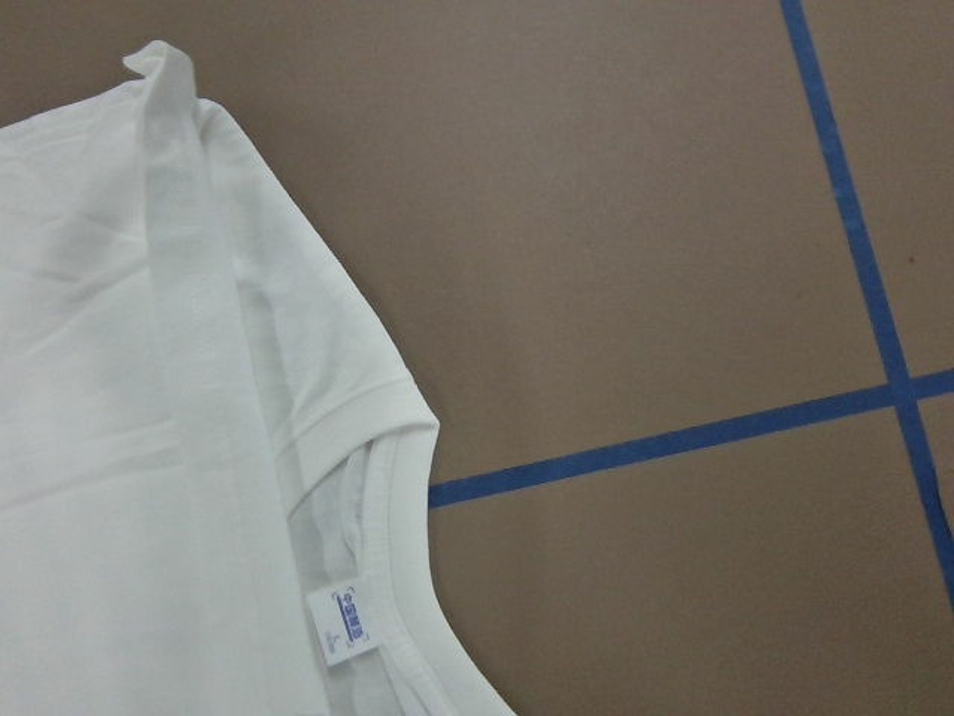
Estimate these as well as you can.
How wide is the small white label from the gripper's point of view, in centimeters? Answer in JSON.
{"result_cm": 2.3}

